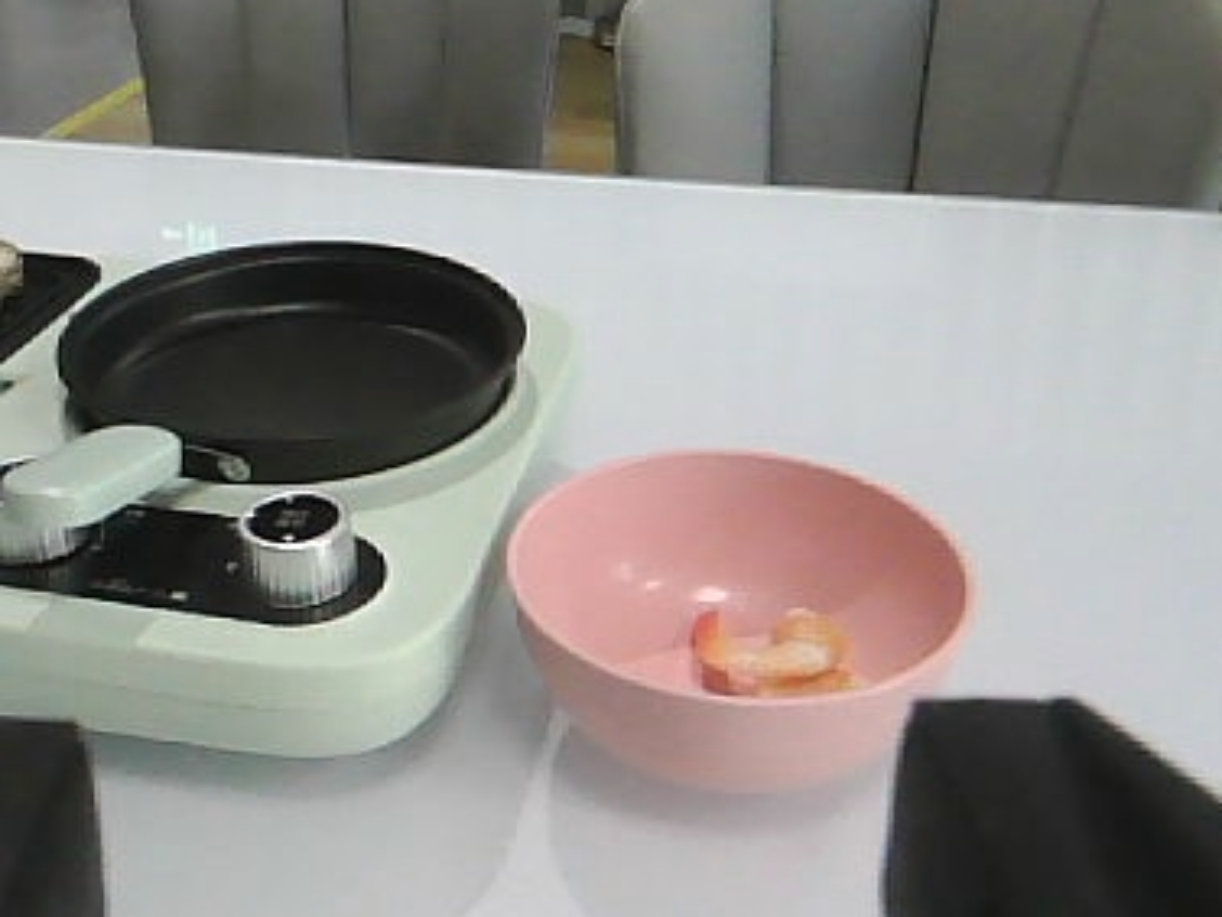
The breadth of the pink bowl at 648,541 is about 12.3 cm.
